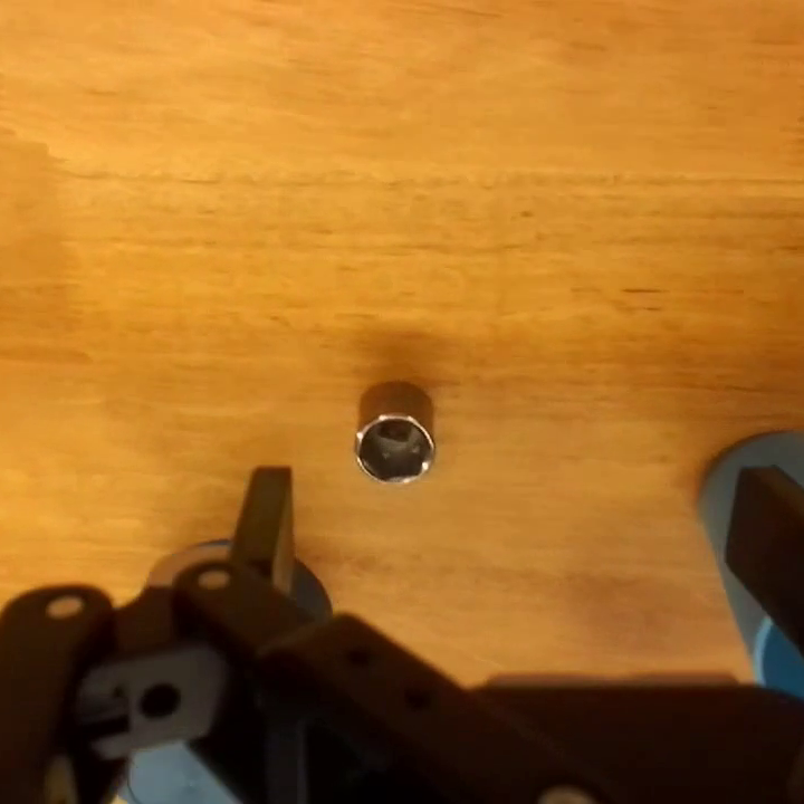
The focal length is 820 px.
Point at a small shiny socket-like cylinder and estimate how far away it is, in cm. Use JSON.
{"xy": [394, 432], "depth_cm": 27.1}
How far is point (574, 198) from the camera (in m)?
0.265
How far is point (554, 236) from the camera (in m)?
0.270
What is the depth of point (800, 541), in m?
0.138
